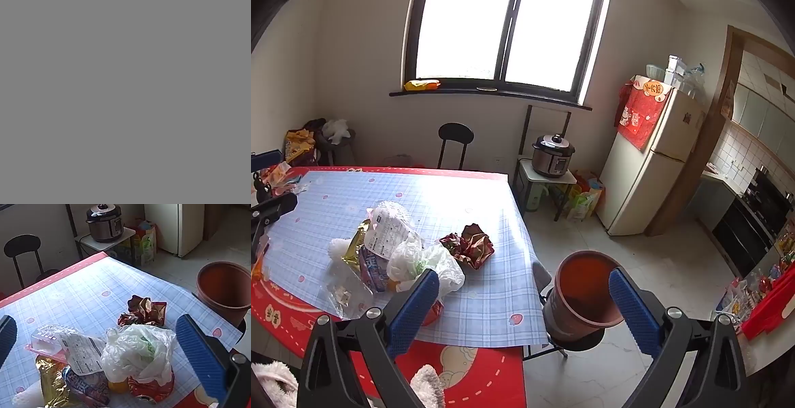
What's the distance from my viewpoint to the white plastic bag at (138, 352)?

37.4 centimetres

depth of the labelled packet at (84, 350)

44.6 centimetres

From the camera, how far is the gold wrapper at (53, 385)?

39.9 centimetres

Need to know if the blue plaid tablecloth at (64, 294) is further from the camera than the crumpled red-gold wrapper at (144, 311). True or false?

true

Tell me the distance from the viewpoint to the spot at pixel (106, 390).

43.3 centimetres

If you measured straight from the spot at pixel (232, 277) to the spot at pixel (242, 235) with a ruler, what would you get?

190.8 centimetres

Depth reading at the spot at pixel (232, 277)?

77.0 centimetres

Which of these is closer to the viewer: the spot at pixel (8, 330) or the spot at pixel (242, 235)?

the spot at pixel (8, 330)

